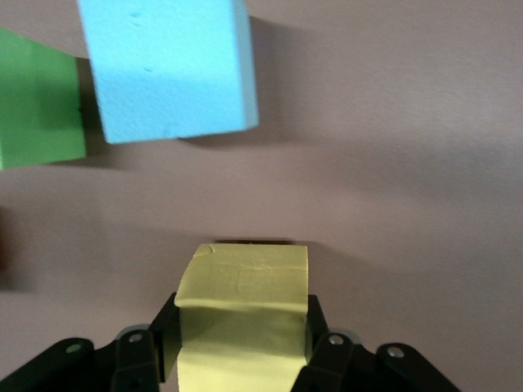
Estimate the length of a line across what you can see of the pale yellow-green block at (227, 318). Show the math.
True size ≈ 5.6 cm
Edge pixels: (181, 318), (306, 318)
Apparent size = 306 - 181 = 125 px
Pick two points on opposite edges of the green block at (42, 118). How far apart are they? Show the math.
True size ≈ 5.9 cm
Edge pixels: (42, 45), (42, 162)
Apparent size = 162 - 45 = 117 px
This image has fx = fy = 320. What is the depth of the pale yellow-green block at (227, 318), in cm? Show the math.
Depth = focal length × true size / apparent size = 320 × 5.6 / 125 = 14.3 cm
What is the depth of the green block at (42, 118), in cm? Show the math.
Depth = focal length × true size / apparent size = 320 × 5.9 / 117 = 16.1 cm
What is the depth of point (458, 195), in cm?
18.4
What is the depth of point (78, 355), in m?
0.102
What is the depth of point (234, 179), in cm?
19.3
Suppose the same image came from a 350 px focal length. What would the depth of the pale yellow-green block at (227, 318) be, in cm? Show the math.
Depth = focal length × true size / apparent size = 350 × 5.6 / 125 = 15.7 cm
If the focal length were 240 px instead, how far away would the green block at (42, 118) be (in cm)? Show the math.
Depth = focal length × true size / apparent size = 240 × 5.9 / 117 = 12.1 cm
